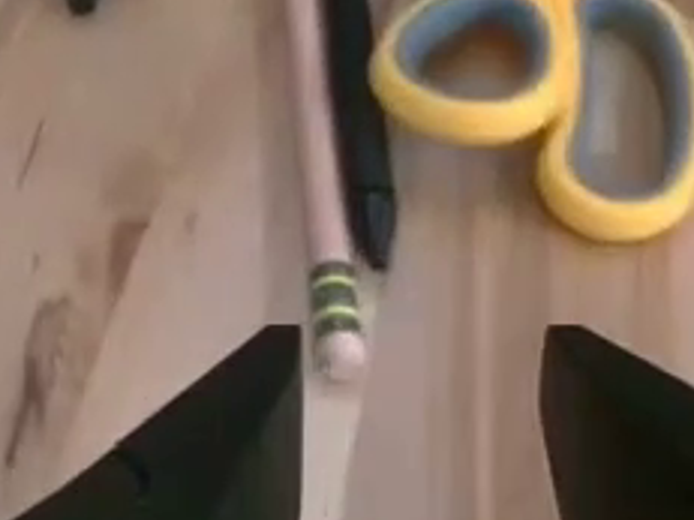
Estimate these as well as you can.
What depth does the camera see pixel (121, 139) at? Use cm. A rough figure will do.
19 cm.

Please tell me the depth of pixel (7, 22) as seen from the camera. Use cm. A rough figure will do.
21 cm.

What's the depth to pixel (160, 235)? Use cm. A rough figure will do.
18 cm.

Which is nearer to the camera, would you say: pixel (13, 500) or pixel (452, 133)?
Pixel (13, 500).

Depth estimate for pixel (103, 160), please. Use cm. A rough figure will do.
19 cm.

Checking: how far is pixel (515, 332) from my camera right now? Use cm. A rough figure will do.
17 cm.

